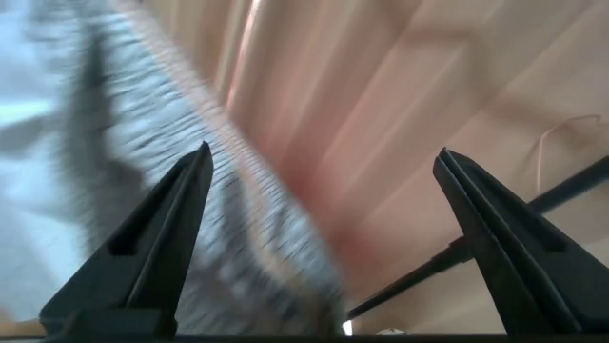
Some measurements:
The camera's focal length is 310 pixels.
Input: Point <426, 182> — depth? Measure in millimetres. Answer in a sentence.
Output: Looking through the camera, point <426, 182> is about 689 mm away.
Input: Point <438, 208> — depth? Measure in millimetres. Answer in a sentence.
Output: Looking through the camera, point <438, 208> is about 704 mm away.
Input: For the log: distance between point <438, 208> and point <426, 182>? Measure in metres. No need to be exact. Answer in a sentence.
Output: A straight line from point <438, 208> to point <426, 182> would be 0.07 m long.
